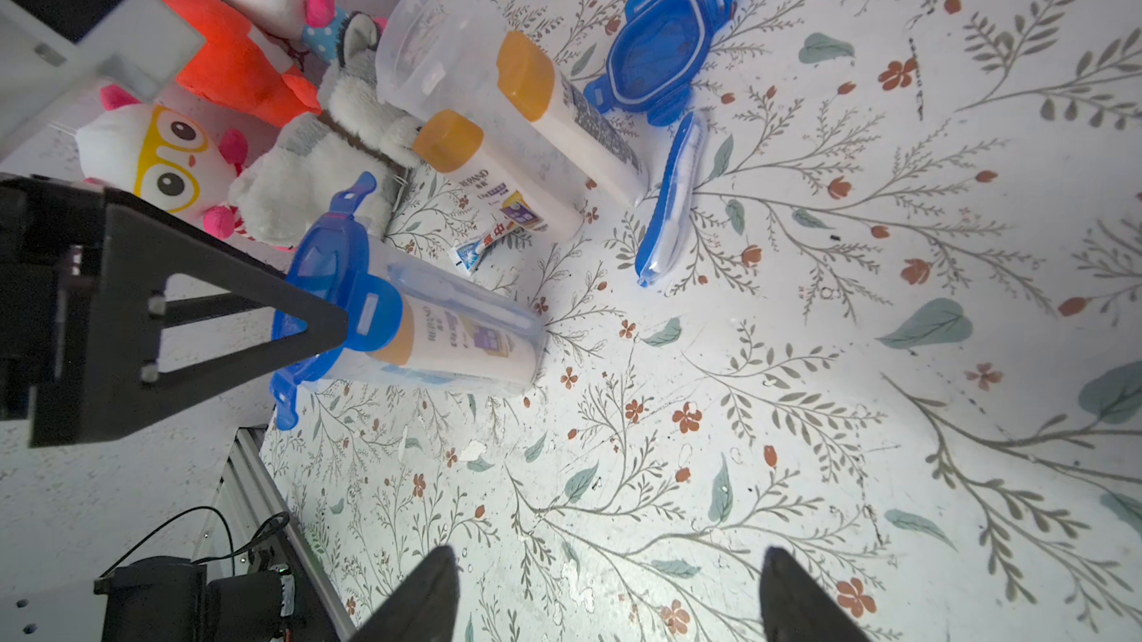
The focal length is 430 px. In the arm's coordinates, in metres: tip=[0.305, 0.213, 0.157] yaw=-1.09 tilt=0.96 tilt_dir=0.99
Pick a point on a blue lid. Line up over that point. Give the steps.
Blue lid: pixel (658, 52)
Going straight down, the gripper lands at: (782, 529)
Gap right in the picture ≈ -0.049 m
Gap up in the picture ≈ 0.304 m
Picture right, in the arm's axes = (cos(yaw), sin(yaw)) = (cos(-1.09), sin(-1.09)) = (0.462, -0.887)
Picture up, in the arm's axes = (-sin(yaw), cos(yaw)) = (0.887, 0.462)
Move = gap right · picture right + gap up · picture up = -0.049 · (0.462, -0.887) + 0.304 · (0.887, 0.462) = (0.247, 0.184) m
New position = tip + move = (0.305, 0.213) + (0.247, 0.184) = (0.552, 0.397) m
Length of the move = √(0.247² + 0.184²) = 0.308 m
Already lined up (within 0.02 m)? 0.308 ≥ 0.02, so no
